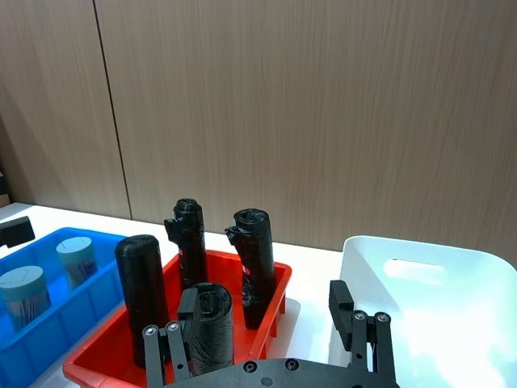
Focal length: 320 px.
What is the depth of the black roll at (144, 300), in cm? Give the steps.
Physical size: about 4.1 cm
Endpoints: (125, 303), (164, 298)
Size in pixels = sqrt((164 - 125)^2 + (303 - 298)^2) = 39 px
Distance from the camera = focal length * physical size / size in pixels = 320 * 4.1 / 39 = 33.6 cm
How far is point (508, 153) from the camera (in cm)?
48.5
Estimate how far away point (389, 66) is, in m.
0.491
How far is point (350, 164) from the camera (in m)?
0.563
